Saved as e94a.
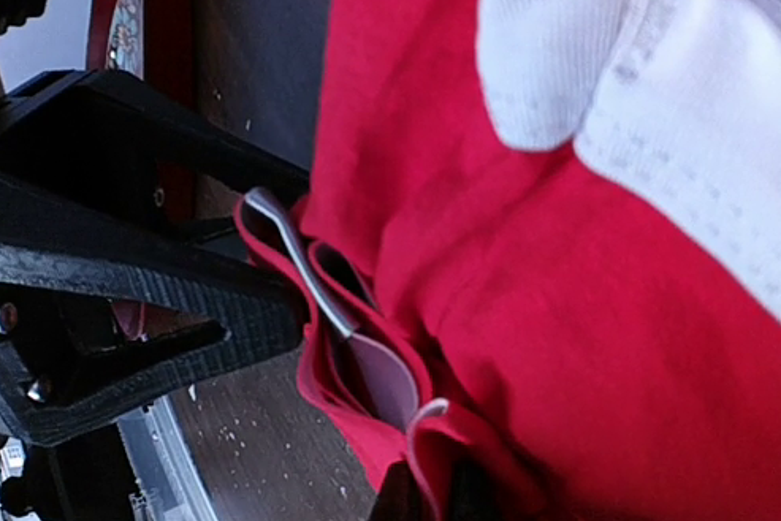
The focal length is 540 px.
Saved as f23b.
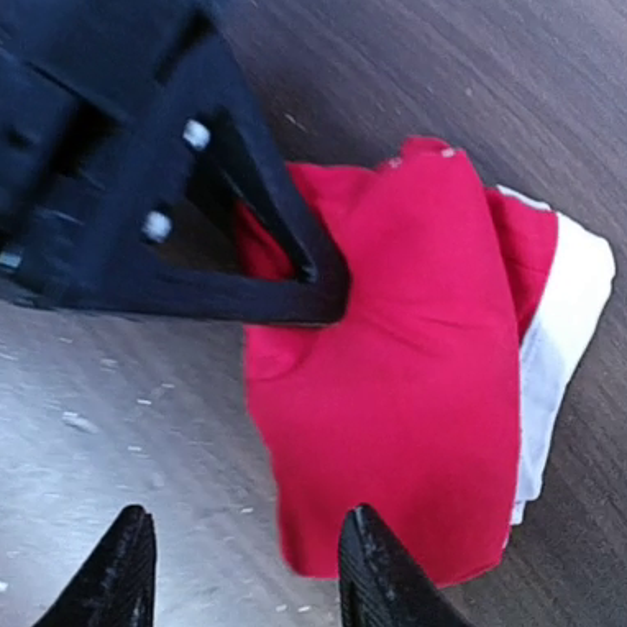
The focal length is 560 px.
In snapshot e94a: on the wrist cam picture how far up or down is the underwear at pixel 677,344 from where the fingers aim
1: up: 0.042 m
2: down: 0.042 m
1: up: 0.042 m

